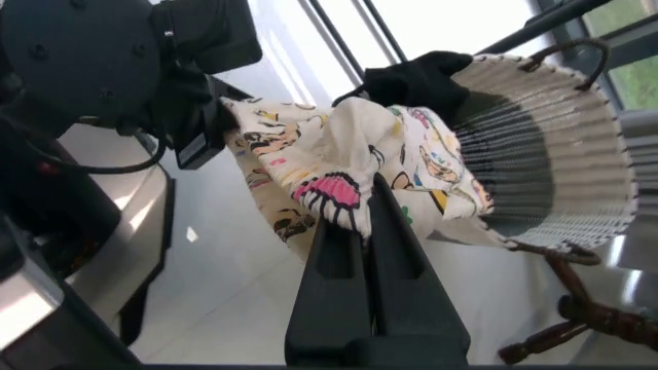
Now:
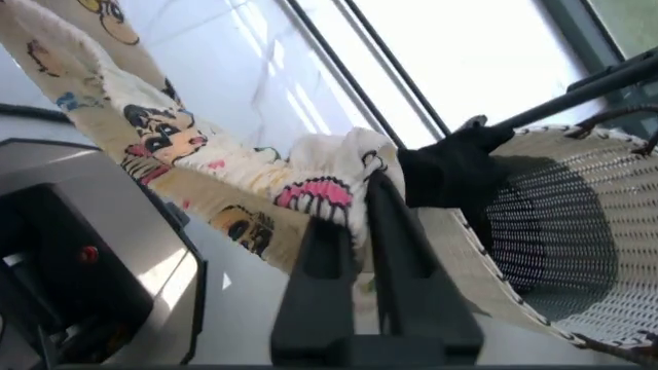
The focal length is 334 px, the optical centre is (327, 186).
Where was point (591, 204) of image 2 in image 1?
[537, 142]
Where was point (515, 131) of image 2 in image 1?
[474, 57]
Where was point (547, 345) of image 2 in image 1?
[490, 277]
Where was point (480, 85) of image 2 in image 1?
[448, 33]
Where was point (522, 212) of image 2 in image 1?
[478, 153]
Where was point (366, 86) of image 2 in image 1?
[337, 25]
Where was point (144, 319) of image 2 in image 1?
[112, 230]
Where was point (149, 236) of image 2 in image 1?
[115, 150]
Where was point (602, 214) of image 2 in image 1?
[546, 151]
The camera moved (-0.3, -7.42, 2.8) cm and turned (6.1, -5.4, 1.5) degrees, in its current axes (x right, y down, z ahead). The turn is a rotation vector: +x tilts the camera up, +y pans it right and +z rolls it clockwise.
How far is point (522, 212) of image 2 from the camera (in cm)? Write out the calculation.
In image 1: (478, 153)
Lens distortion: small
With the camera's turn undone = (478, 153) rotated by (-6.1, 5.4, -1.5) degrees = (516, 183)
Shift in y = 183 - 212 = -29 px
Pixels from centre = 183 - 186 = -3 px
Depth = (focal length * move down - pixels from centre * move ahead) / shift = (334 * (-7.42) - (-3) * 2.8) / (-29) = (-2478.28 - (-8.4)) / (-29) = -2469.88 / (-29) = 85.2 cm
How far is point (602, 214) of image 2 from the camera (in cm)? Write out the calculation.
In image 1: (546, 151)
Lens distortion: small
With the camera's turn undone = (546, 151) rotated by (-6.1, 5.4, -1.5) degrees = (592, 179)
Shift in y = 179 - 214 = -35 px
Pixels from centre = 179 - 186 = -7 px
Depth = (focal length * move down - pixels from centre * move ahead) / shift = (334 * (-7.42) - (-7) * 2.8) / (-35) = (-2478.28 - (-19.6)) / (-35) = -2458.68 / (-35) = 70.2 cm
